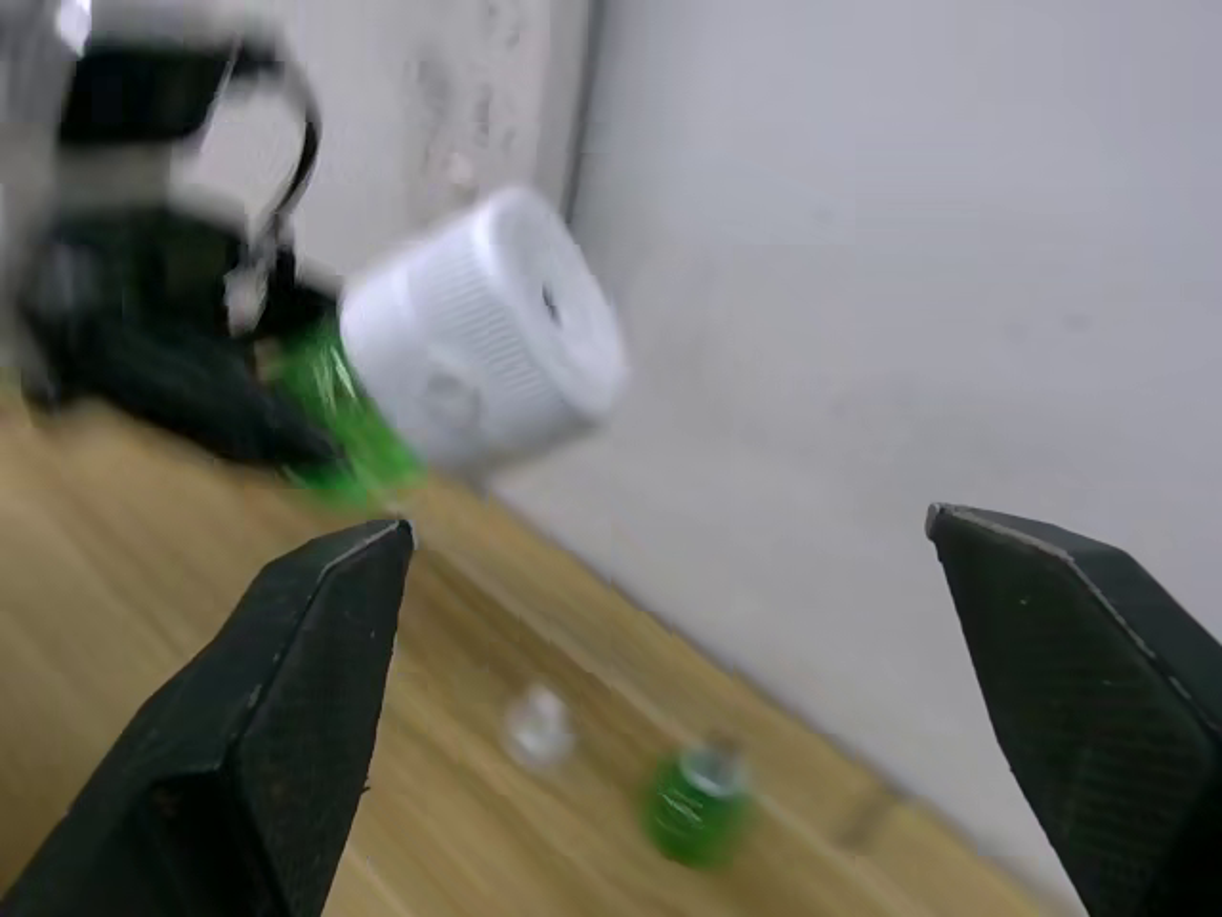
Operator: Is the small white cap at (482, 339) small enough across to fit a 0.04 meters opening? Write 1 for yes and 0 for no.
Robot: 0
Operator: how wide would u say the green bottle at (697, 803) is
Robot: 0.044 meters.
Operator: How far does the small white cap at (482, 339) sit from the green bottle at (697, 803)?
Robot: 0.243 meters.
Operator: If you measured from the camera, would the green bottle at (697, 803) or the small white cap at (482, 339) be closer?
Robot: The small white cap.
